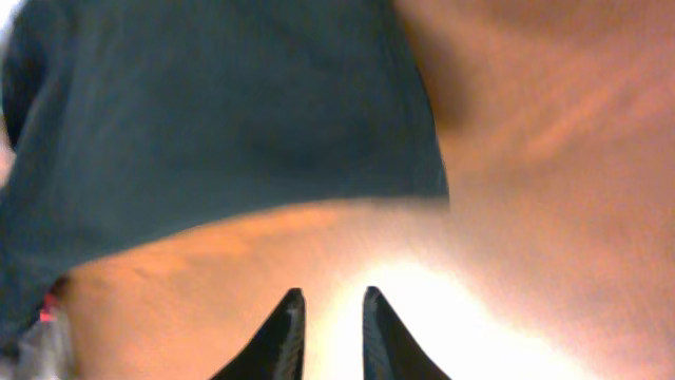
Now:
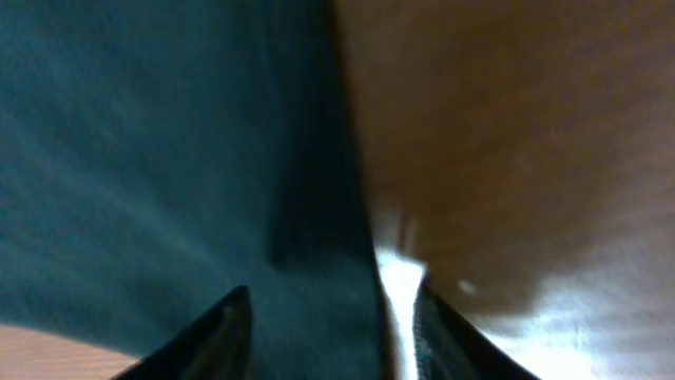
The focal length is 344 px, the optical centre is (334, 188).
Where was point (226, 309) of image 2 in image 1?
on the gripper
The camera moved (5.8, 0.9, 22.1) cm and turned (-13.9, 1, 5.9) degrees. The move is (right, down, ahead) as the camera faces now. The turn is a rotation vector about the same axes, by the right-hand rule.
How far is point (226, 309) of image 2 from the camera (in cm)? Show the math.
In image 1: it moves with the camera, so can't triangulate
Depth by eye ≈ 7.6 cm
